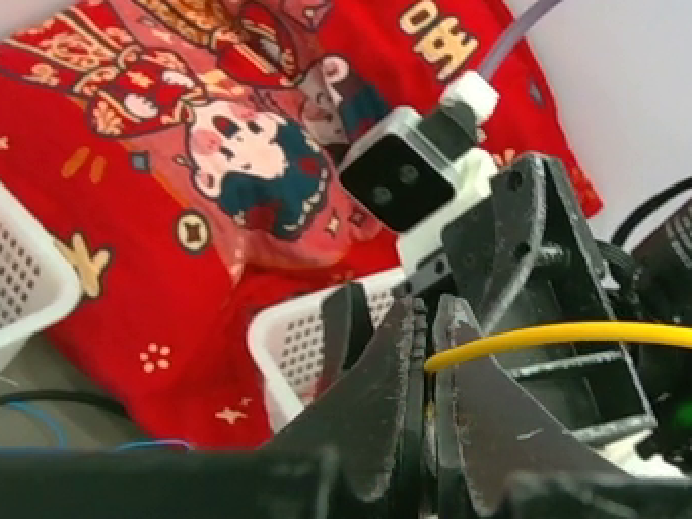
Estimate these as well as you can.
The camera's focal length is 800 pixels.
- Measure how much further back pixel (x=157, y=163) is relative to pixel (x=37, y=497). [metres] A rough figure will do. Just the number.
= 0.63
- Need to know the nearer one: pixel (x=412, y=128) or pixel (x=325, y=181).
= pixel (x=412, y=128)
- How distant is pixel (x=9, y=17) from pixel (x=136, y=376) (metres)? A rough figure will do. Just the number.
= 0.37
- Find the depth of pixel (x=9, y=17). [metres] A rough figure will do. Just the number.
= 0.75
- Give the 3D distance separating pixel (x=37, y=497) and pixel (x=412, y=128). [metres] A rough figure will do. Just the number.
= 0.30
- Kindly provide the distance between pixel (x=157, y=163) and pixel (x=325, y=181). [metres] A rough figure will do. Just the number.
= 0.18
